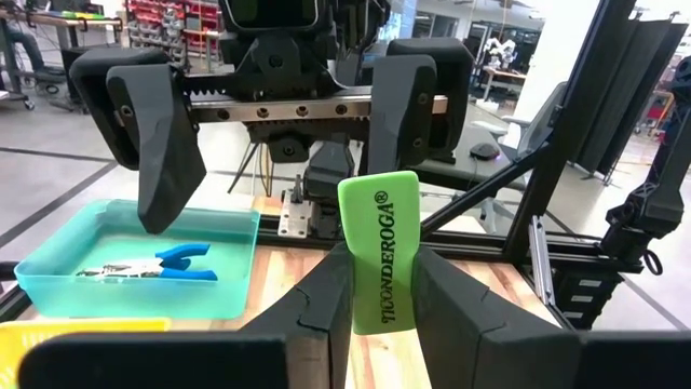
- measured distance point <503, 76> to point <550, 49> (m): 0.83
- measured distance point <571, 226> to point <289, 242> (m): 2.60
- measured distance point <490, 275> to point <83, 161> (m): 3.14
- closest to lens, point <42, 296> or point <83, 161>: point <42, 296>
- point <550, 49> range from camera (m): 3.57
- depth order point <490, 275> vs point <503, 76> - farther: point <503, 76>
